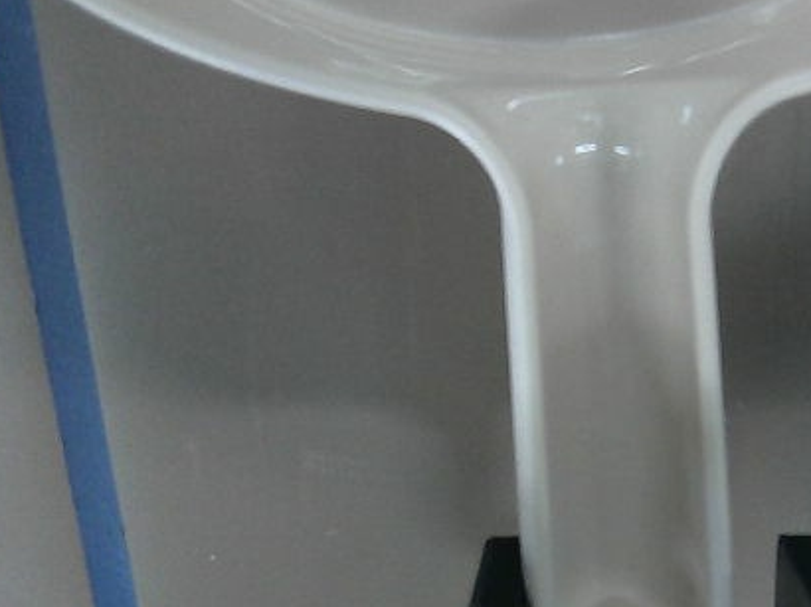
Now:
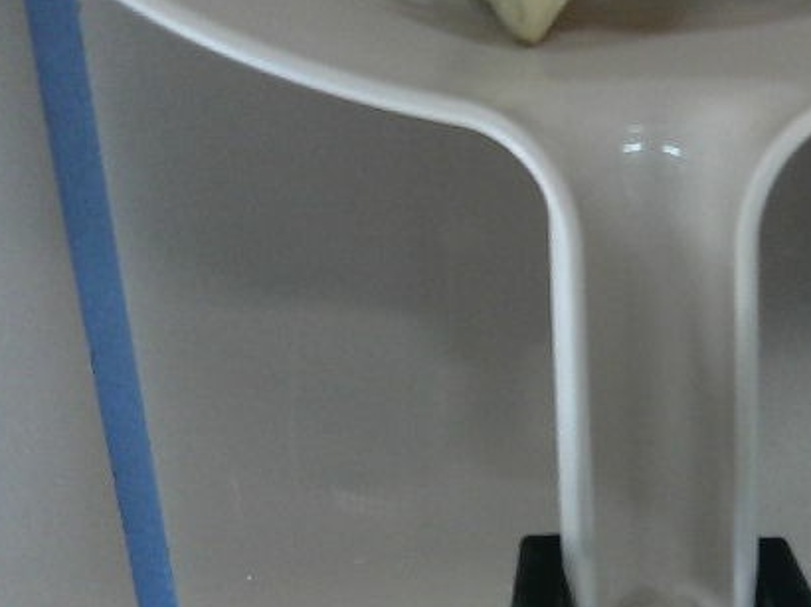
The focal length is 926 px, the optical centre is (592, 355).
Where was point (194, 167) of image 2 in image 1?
[141, 91]
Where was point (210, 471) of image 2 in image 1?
[167, 434]
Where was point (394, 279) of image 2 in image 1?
[354, 205]
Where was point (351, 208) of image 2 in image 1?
[304, 128]
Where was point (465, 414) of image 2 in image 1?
[438, 354]
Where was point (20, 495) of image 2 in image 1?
out of view
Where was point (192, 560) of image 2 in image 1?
[151, 540]
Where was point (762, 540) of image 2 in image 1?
on the gripper
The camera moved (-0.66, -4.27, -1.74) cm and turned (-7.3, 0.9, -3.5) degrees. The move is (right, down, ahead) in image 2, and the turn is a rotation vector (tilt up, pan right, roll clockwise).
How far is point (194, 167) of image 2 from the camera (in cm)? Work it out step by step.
Match in image 1: (141, 91)
Lens distortion: small
With the camera's turn undone = (141, 91) rotated by (7.3, -0.9, 3.5) degrees = (122, -75)
Disparity in y = -75 − 167 = -242 px
Pixels from centre = -75 − 355 = -430 px
Depth = (focal length × move down − pixels from centre × move ahead) / disparity = (926 × (-4.27) − (-430) × (-1.74)) / (-242) = (-3954.02 − 748.2) / (-242) = -4702.22 / (-242) = 19.4 cm
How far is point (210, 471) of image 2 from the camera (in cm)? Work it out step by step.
Match in image 1: (167, 434)
Lens distortion: small
With the camera's turn undone = (167, 434) rotated by (7.3, -0.9, 3.5) degrees = (149, 289)
Disparity in y = 289 − 471 = -182 px
Pixels from centre = 289 − 355 = -66 px
Depth = (focal length × move down − pixels from centre × move ahead) / disparity = (926 × (-4.27) − (-66) × (-1.74)) / (-182) = (-3954.02 − 114.84) / (-182) = -4068.86 / (-182) = 22.4 cm
